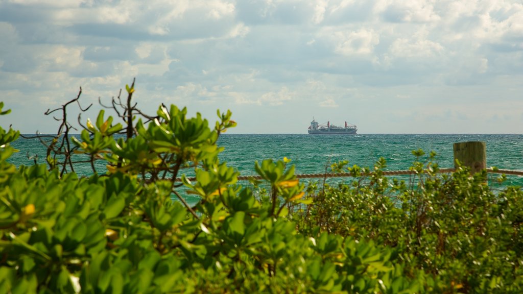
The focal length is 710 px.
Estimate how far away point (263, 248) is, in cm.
396.0
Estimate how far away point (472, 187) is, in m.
4.12
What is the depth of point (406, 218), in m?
4.12
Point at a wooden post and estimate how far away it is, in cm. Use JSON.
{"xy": [471, 155], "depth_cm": 439.9}
